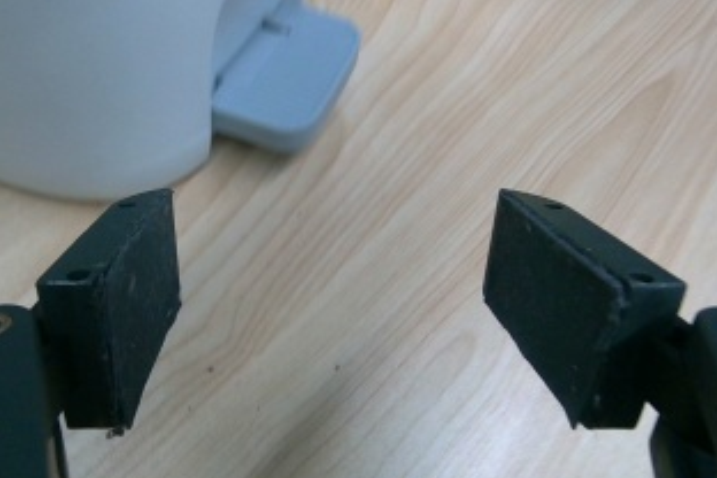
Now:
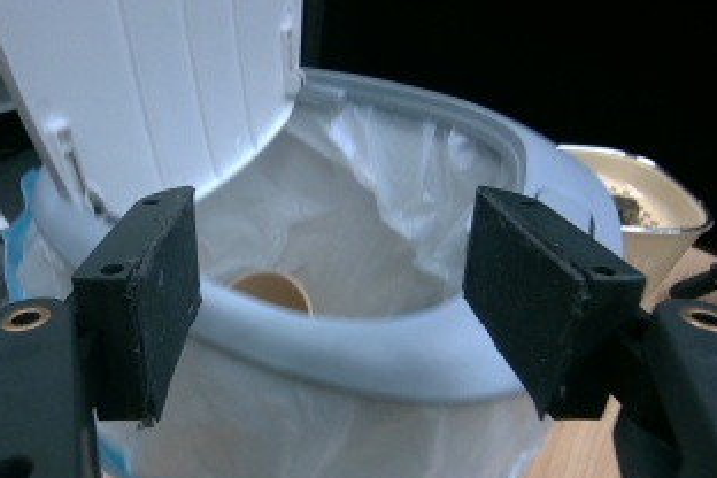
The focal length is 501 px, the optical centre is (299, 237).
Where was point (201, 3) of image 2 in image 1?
out of view
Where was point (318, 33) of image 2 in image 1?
out of view
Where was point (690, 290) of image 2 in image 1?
out of view
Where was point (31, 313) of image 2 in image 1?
on the gripper
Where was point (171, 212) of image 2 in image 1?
on the gripper
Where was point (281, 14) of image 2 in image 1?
out of view
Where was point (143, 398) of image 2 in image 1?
on the gripper
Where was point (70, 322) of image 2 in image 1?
on the gripper
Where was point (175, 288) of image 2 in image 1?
on the gripper
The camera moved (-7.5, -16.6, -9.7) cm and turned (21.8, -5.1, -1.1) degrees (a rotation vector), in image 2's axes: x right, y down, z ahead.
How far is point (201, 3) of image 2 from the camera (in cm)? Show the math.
Same point in image 1: out of view, so can't triangulate
Estimated depth ≈ 20.2 cm
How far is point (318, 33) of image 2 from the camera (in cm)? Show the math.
Same point in image 1: out of view, so can't triangulate
Estimated depth ≈ 157.8 cm
